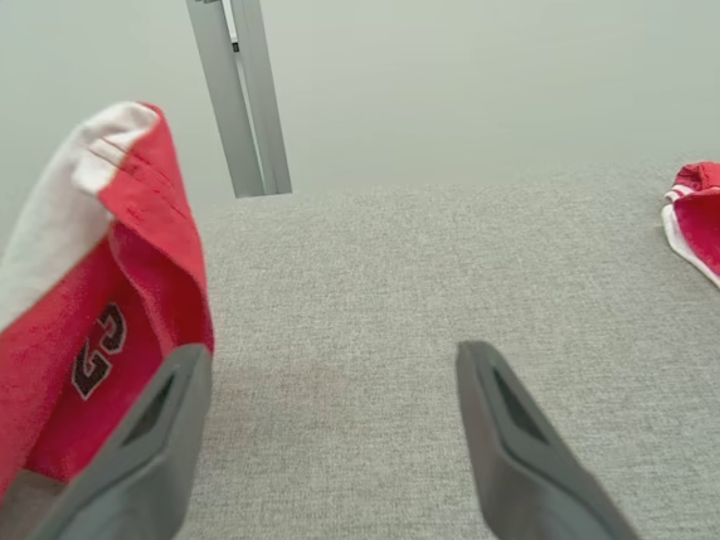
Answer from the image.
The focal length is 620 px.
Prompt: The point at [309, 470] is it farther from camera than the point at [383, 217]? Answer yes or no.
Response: No

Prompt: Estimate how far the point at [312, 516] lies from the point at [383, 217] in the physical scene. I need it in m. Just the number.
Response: 0.228

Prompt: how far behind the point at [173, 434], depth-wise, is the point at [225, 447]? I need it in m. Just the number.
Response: 0.149

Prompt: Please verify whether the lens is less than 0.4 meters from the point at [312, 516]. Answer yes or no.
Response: Yes

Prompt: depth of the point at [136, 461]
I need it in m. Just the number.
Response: 0.081

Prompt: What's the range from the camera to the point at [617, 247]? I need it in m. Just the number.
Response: 0.336

